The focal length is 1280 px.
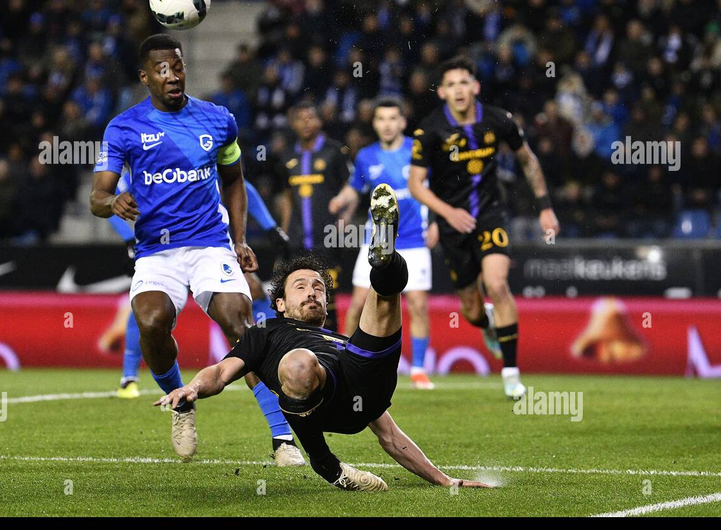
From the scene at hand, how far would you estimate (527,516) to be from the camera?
5249 millimetres

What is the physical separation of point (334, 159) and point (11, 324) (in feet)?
14.6

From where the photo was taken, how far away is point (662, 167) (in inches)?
603

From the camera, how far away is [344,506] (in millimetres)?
5541

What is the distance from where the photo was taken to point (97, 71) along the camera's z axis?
58.7 feet

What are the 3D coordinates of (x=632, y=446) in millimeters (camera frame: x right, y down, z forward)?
(1656, 1107, 7782)

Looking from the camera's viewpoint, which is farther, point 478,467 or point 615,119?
point 615,119

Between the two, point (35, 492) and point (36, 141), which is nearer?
point (35, 492)

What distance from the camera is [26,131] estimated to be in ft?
57.1

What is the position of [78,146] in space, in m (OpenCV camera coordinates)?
(-3.87, -1.63, 17.51)

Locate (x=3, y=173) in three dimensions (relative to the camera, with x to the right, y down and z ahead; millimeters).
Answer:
(-4584, -1180, 16417)

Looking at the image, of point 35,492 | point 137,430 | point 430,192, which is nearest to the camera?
point 35,492

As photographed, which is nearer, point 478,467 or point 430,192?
point 478,467

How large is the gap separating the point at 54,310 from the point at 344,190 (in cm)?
404

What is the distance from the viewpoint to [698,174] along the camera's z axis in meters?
15.3

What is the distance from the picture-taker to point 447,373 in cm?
1394

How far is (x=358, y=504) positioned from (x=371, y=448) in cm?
232

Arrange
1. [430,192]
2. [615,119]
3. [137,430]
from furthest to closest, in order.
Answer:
[615,119], [430,192], [137,430]

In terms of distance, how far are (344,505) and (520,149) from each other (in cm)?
537

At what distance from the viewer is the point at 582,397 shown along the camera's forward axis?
10923 millimetres

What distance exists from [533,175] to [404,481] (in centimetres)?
456

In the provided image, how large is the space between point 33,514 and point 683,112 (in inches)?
491

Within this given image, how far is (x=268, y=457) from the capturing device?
7314 mm
